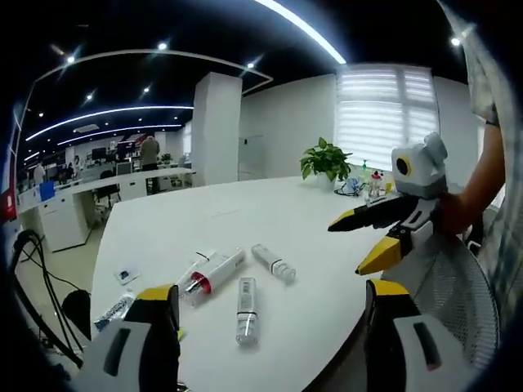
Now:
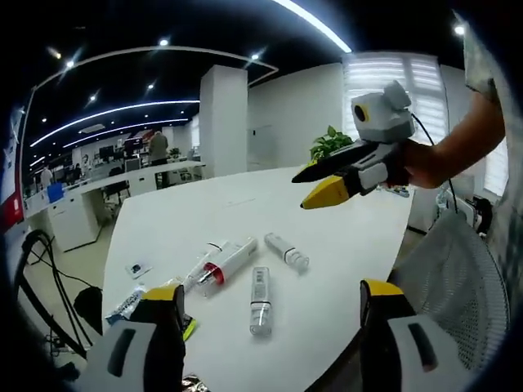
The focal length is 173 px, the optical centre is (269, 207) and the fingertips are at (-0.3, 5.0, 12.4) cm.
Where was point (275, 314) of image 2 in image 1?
[262, 325]
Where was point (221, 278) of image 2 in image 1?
[209, 288]
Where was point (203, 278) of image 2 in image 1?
[190, 287]
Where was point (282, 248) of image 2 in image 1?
[269, 260]
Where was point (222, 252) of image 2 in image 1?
[210, 262]
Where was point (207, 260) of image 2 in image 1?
[194, 270]
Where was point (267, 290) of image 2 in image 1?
[253, 301]
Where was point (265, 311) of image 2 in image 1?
[251, 321]
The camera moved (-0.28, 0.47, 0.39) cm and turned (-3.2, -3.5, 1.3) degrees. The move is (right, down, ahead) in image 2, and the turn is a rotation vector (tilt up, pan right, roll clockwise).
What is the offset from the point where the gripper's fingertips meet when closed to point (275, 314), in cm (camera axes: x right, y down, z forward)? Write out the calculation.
In image 1: (262, 325)
Lens distortion: too large to triangulate
Depth ≈ 21.6 cm
Right of the camera ≈ 0.9 cm
Down from the camera ≈ 15.6 cm
From the fingertips = (right, down, depth) - fingertips = (0.9, 15.6, 21.6) - (-0.3, 5.0, 12.4) = (1.2, 10.6, 9.2) cm
Is that point where the fingertips would close? no
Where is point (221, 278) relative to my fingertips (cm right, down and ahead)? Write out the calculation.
In image 1: (209, 288)
Lens distortion: too large to triangulate
Depth ≈ 27.7 cm
Right of the camera ≈ -8.4 cm
Down from the camera ≈ 12.6 cm
From the fingertips = (right, down, depth) - fingertips = (-8.4, 12.6, 27.7) - (-0.3, 5.0, 12.4) = (-8.1, 7.6, 15.3) cm
Is that point where the fingertips would close? no
